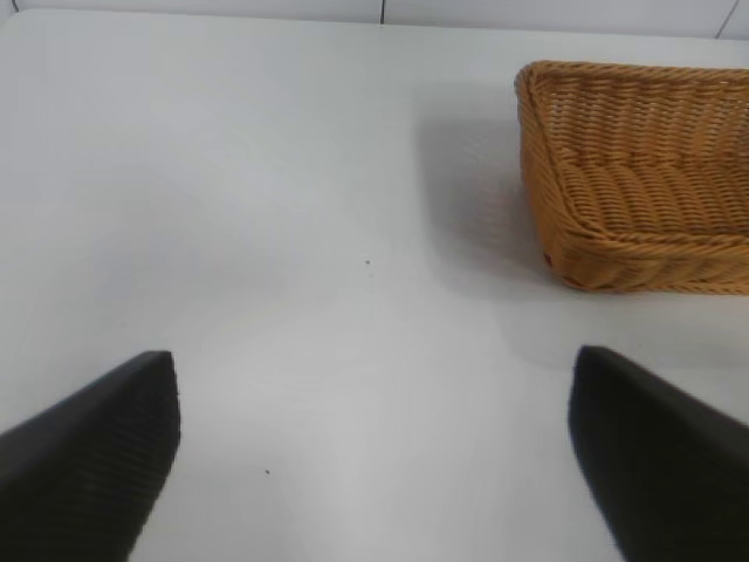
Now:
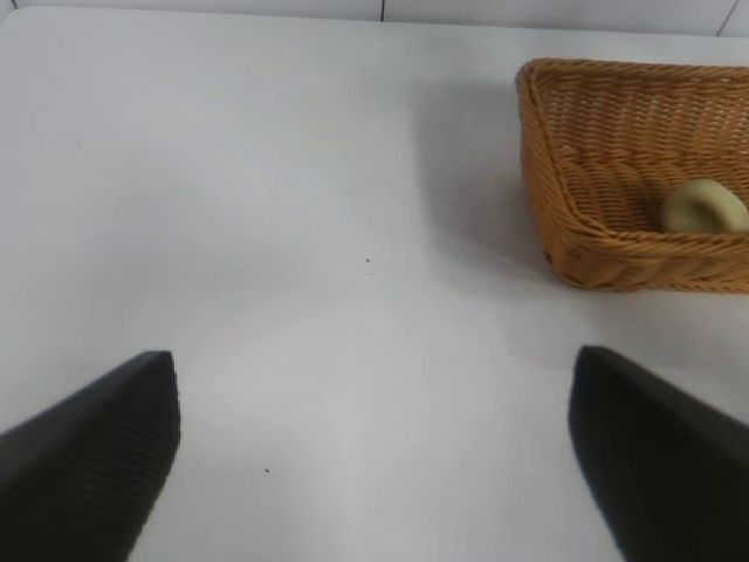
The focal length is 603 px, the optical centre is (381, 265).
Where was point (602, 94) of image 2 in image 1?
[601, 96]
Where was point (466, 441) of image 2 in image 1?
[465, 443]
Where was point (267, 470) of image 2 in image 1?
[267, 471]
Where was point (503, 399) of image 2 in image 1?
[503, 401]
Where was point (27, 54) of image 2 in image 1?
[28, 57]
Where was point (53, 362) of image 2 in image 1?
[52, 363]
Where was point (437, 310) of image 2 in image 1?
[436, 312]
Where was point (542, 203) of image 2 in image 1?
[541, 205]
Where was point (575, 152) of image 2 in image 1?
[574, 154]
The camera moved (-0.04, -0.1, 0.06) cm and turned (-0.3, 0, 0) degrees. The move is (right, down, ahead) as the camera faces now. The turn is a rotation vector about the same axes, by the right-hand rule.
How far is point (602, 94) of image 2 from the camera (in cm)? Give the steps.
Match in image 1: (601, 96)
Lens distortion: small
With the camera's turn undone = (601, 96) rotated by (0.3, 0, 0) degrees = (601, 93)
Disparity in x = 601 - 602 = -1 px, too small to triangulate
Depth by eye ≈ 49.2 cm
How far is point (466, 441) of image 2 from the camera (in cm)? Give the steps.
Match in image 1: (465, 443)
Lens distortion: small
With the camera's turn undone = (465, 443) rotated by (0.3, 0, 0) degrees = (465, 440)
Disparity in x = 465 - 466 = -1 px, too small to triangulate
Depth by eye ≈ 36.0 cm
